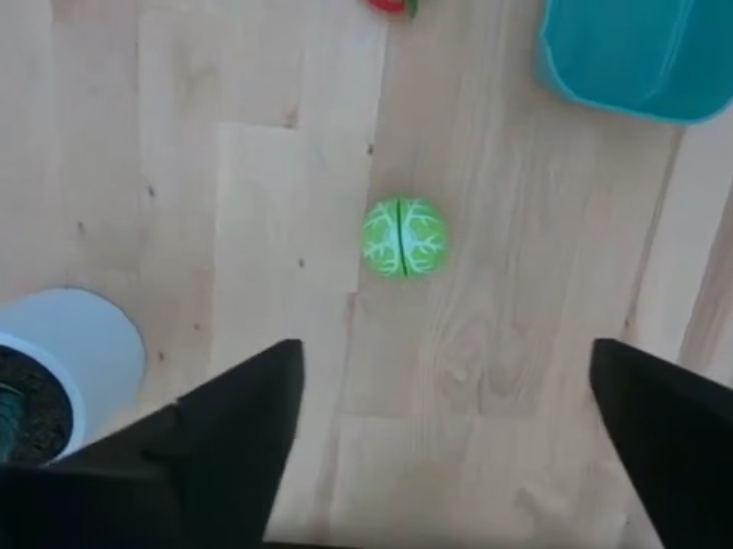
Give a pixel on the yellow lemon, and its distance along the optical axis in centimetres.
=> Not in frame
